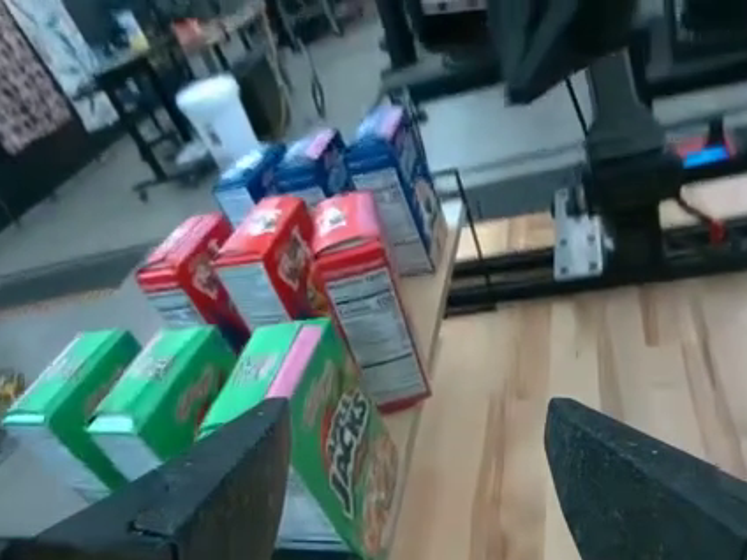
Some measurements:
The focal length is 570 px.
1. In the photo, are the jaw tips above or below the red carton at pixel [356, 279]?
Below.
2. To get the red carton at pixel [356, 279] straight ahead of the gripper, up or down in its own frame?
Down.
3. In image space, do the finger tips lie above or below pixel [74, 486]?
Above.
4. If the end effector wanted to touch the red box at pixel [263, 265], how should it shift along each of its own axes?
0.076 m to the left, 0.032 m down, 0.249 m forward.
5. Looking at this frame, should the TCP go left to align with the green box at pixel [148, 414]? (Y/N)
Y.
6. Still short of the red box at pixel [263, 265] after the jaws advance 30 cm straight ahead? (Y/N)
N.
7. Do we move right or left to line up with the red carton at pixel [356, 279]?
Left.
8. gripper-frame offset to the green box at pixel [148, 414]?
0.112 m to the left, 0.074 m down, 0.136 m forward.
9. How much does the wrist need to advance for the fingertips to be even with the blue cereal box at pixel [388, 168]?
About 0.354 m.
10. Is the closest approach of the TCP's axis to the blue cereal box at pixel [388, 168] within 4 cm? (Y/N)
Y.
